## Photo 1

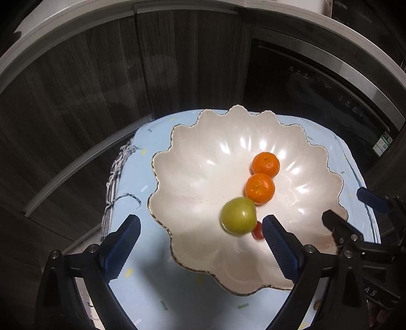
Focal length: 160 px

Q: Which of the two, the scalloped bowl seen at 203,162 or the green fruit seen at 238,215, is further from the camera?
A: scalloped bowl
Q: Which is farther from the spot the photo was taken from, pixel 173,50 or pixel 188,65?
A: pixel 188,65
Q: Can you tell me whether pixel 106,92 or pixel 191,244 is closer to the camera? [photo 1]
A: pixel 191,244
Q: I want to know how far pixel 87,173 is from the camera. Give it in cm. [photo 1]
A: 39.0
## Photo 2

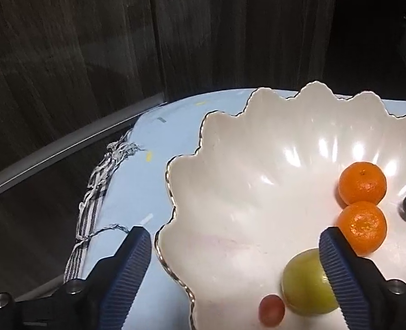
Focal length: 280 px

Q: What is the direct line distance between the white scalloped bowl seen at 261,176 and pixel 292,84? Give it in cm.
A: 49.4
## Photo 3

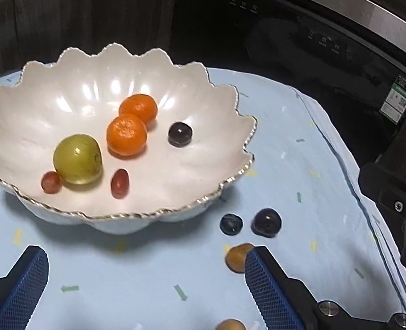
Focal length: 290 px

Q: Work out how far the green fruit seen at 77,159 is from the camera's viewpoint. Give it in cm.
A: 23.8
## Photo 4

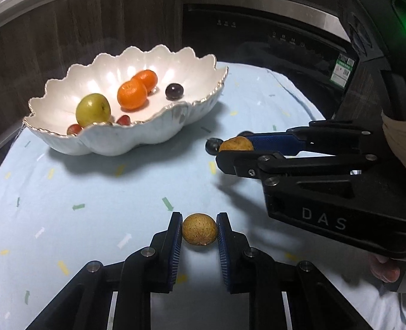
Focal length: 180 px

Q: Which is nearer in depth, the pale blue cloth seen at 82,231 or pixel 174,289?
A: pixel 174,289
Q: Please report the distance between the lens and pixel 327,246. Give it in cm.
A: 13.2
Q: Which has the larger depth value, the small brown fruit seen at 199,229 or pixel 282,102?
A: pixel 282,102
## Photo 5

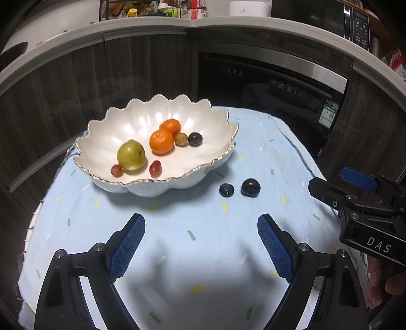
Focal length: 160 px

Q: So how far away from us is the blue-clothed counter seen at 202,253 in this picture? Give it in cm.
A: 16.4
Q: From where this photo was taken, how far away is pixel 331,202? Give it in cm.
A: 9.4
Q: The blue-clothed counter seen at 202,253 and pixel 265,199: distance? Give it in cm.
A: 12.4
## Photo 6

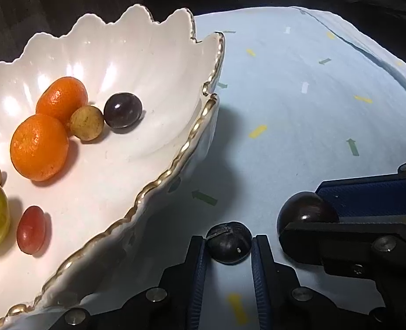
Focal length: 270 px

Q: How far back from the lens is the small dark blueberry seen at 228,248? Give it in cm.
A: 11.8
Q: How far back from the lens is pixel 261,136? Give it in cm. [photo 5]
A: 34.5
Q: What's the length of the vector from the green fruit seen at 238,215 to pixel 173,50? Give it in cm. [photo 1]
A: 42.6
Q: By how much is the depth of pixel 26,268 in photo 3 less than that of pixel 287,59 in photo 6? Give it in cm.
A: 14.9
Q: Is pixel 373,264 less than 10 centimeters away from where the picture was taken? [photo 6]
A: yes
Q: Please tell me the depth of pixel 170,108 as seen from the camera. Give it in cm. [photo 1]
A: 47.2
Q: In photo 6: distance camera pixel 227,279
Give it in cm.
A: 11.6
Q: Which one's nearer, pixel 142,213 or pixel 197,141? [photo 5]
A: pixel 142,213
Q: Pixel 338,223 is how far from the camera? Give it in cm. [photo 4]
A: 4.8
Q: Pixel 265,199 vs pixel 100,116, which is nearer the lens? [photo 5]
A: pixel 265,199
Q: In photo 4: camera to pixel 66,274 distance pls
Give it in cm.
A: 9.8
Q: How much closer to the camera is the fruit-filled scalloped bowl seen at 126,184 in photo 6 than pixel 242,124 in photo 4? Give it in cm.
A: 9.1
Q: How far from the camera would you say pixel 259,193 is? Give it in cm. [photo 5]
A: 22.9
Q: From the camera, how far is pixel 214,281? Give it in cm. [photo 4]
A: 11.4
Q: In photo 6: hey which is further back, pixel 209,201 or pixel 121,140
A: pixel 121,140
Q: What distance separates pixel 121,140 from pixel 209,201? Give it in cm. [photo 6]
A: 7.8
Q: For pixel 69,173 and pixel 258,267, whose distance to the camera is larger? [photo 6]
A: pixel 69,173
